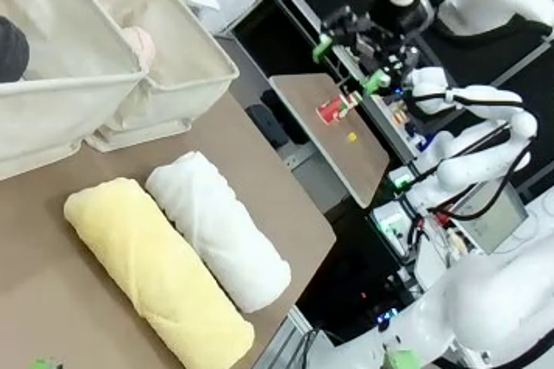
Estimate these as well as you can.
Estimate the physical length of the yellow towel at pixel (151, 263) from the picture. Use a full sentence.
Physically, the yellow towel at pixel (151, 263) is about 21.3 cm in length.

